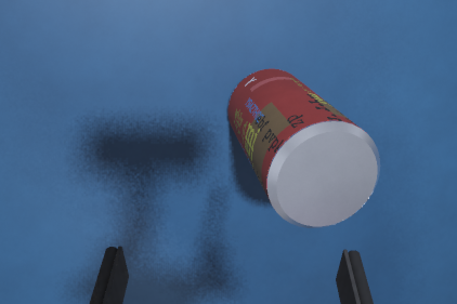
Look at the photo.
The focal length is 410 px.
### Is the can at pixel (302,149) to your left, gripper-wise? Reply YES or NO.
NO

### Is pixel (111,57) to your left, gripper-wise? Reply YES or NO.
YES

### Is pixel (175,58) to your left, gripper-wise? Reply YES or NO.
YES

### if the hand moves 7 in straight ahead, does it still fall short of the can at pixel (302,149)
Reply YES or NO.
NO

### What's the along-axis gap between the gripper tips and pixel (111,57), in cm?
20

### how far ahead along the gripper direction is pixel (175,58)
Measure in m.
0.21

